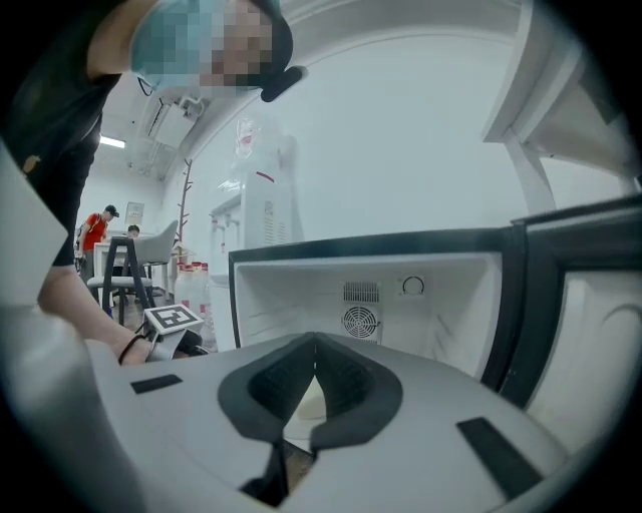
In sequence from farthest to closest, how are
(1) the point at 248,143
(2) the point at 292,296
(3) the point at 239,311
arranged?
(1) the point at 248,143, (2) the point at 292,296, (3) the point at 239,311

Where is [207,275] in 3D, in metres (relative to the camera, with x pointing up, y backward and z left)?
(-0.113, -0.838, 0.713)

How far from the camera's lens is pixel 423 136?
18.02 inches

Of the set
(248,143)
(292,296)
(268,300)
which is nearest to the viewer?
(268,300)

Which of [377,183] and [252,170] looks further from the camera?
[252,170]

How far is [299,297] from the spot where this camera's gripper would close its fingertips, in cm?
31.4

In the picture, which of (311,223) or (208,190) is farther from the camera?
(208,190)

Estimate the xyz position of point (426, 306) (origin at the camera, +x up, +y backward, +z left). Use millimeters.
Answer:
(-108, -286, -238)

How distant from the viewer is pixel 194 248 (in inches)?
51.86

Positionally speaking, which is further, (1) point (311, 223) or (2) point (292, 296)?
(1) point (311, 223)

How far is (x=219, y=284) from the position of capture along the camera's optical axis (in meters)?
0.540

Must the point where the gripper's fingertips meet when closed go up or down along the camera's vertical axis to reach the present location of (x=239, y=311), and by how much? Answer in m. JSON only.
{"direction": "down", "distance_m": 0.052}

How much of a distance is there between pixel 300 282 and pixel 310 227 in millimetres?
340

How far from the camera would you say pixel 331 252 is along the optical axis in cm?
17.2

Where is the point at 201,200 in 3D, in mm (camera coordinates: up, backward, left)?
(592, -1300, 1232)

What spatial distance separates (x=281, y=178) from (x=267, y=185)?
187 mm

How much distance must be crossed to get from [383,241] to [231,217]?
59.4 cm

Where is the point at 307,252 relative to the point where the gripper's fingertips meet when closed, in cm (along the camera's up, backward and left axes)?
(5.8, -8.2, 0.7)

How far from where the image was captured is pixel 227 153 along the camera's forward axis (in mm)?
1111

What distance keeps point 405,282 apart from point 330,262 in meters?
0.233

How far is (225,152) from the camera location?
113.3 centimetres

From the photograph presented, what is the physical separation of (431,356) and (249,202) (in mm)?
698

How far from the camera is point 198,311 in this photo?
828 millimetres

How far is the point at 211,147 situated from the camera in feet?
4.423

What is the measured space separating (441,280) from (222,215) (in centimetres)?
75.6

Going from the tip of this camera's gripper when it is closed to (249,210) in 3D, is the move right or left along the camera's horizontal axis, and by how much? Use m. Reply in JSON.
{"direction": "left", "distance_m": 0.244}

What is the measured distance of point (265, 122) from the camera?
62.7 centimetres
